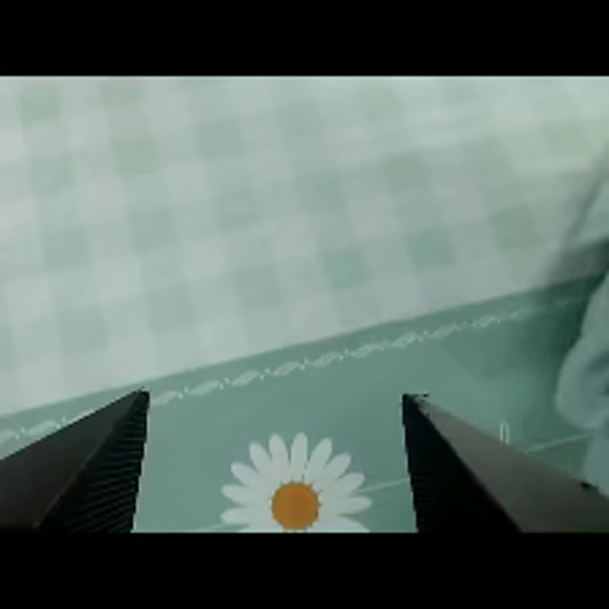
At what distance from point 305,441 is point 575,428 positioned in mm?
223

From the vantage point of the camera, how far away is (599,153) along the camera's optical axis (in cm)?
60.4

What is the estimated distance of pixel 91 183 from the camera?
595 mm

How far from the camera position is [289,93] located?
0.620 meters

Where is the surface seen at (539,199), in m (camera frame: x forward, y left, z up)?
(0.591, -0.232, 0.105)

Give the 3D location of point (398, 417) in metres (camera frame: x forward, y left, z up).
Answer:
(0.542, -0.095, -0.085)

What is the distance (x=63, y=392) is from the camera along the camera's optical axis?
1.798 feet

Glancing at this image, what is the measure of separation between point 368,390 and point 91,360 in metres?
0.236

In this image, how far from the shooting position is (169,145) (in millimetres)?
605

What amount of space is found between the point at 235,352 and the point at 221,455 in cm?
8.7

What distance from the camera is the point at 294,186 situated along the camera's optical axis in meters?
0.595

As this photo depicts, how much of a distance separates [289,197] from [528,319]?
236 millimetres

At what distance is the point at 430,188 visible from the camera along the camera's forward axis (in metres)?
0.594

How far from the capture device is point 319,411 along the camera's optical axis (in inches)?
21.40

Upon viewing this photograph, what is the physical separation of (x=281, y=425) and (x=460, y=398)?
15.2cm

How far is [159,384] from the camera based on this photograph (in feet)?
1.801

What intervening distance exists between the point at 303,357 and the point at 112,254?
0.191m

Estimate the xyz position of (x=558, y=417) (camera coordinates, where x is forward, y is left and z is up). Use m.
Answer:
(0.543, -0.229, -0.085)
